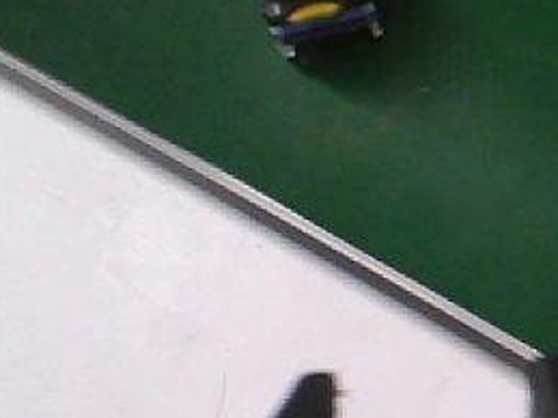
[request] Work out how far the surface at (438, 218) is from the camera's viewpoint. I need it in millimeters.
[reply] 285
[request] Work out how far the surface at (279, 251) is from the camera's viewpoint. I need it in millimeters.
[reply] 366
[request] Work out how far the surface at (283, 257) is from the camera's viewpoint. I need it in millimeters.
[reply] 365
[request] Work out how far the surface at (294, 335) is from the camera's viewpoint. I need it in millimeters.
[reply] 358
